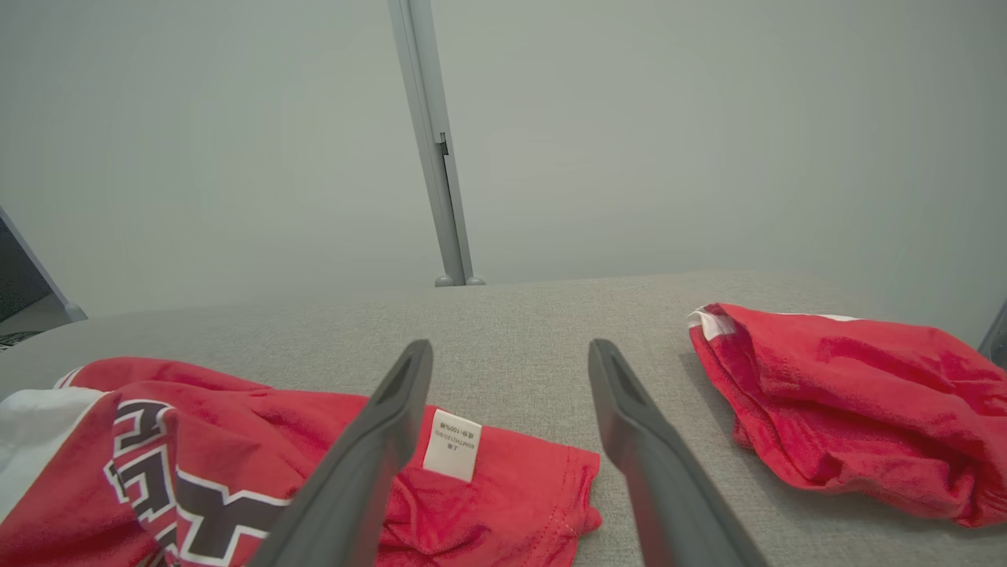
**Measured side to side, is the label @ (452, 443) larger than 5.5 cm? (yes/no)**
no

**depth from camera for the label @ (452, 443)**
186 mm

